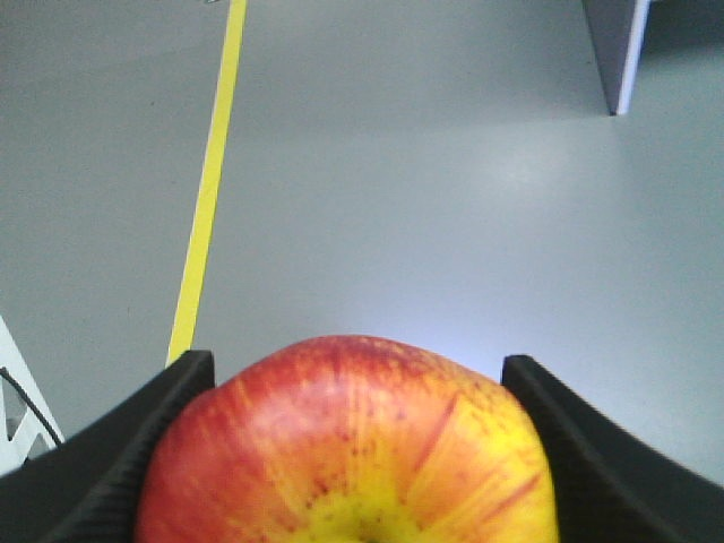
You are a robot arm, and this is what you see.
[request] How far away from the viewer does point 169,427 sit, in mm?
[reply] 93 mm
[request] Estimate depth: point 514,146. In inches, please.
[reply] 50.3 in
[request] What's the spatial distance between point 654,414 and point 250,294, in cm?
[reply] 85.0 cm
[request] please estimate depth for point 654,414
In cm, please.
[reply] 96.2 cm
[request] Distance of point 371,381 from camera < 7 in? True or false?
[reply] true
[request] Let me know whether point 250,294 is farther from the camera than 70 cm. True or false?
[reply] true
